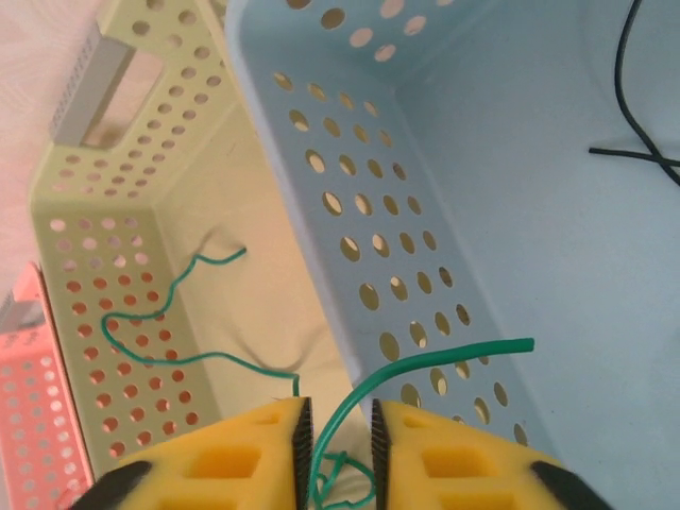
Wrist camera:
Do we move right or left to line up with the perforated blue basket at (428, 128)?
Right.
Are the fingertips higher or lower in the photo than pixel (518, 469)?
Higher.
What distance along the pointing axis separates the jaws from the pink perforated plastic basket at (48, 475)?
0.182 metres.
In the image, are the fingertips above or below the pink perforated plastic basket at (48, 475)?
Above.
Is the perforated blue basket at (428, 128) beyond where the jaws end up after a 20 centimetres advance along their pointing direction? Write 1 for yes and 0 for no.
0
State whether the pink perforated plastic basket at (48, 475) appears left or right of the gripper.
Left.
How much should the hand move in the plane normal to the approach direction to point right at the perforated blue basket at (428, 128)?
Right: 0.035 metres and up: 0.046 metres.
